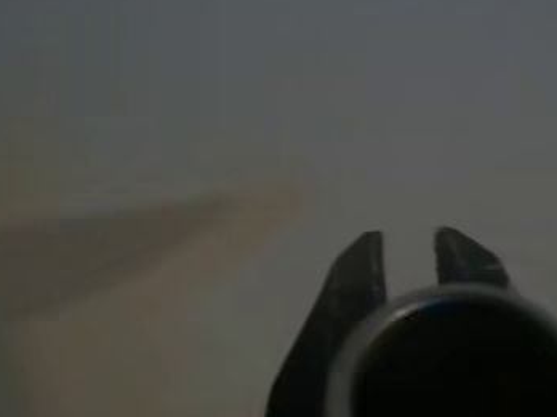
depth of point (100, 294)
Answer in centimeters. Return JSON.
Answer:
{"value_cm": 19.3}
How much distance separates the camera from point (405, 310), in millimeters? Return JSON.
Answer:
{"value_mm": 69}
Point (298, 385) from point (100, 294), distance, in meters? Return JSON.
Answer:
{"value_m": 0.131}
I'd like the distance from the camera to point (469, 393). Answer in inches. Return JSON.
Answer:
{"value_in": 2.7}
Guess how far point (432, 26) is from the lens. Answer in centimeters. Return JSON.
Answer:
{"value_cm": 14.8}
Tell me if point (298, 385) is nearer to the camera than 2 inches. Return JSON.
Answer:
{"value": false}
